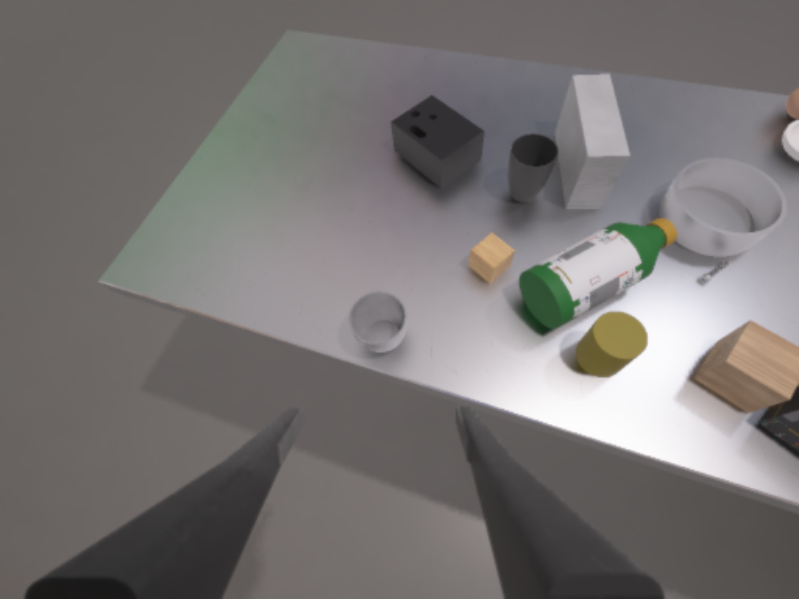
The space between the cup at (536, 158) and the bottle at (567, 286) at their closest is 8.5 cm.
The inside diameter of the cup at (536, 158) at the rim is 4.9 cm.
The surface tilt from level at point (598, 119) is 0 degrees.
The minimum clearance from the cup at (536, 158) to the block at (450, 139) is 5.0 cm.
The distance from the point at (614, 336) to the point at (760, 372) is 11.8 cm.
